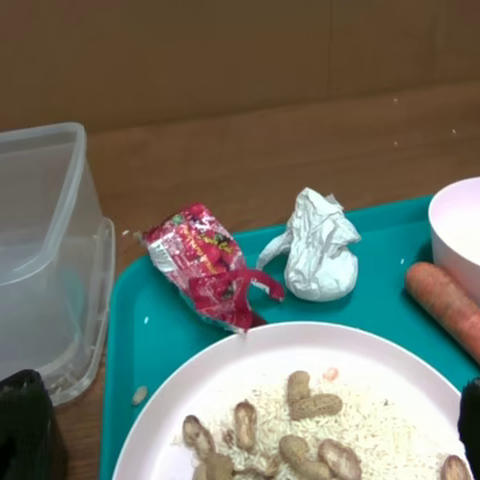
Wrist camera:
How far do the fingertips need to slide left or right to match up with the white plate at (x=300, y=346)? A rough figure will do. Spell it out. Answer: right by one inch
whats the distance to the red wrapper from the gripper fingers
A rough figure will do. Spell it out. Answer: nine inches
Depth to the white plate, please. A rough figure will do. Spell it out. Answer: eleven inches
